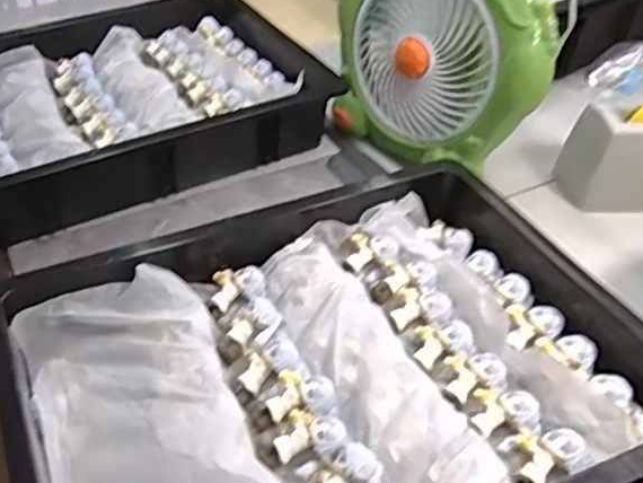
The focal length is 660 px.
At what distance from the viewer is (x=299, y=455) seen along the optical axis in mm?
472

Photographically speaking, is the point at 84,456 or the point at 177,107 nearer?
the point at 84,456

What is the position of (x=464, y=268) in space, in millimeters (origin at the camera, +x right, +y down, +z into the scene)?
(120, 22, 600)

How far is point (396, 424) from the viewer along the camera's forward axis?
0.482 metres

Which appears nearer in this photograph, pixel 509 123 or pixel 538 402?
pixel 538 402

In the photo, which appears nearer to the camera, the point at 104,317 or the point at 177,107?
the point at 104,317

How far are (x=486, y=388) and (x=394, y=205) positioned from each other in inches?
7.25

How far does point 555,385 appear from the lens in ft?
1.671

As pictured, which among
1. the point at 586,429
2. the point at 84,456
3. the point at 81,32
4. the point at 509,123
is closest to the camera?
the point at 84,456

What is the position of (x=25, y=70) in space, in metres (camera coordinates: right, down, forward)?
(-0.397, -0.230, 0.837)

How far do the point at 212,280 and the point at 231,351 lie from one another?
7.0 cm

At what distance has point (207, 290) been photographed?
0.565 m

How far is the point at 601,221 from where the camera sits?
760mm

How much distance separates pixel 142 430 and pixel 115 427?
0.024 metres

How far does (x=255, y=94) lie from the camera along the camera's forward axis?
792 millimetres

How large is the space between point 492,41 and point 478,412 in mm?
345

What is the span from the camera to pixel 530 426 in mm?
497

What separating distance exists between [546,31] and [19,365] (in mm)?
535

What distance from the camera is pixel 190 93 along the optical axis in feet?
2.682

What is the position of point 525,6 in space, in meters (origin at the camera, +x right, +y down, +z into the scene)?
(0.178, -0.211, 0.619)

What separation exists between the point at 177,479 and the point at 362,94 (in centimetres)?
50.4

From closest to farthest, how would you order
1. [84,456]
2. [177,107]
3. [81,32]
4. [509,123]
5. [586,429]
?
[84,456]
[586,429]
[509,123]
[177,107]
[81,32]

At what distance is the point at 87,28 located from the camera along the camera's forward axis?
2.931 ft
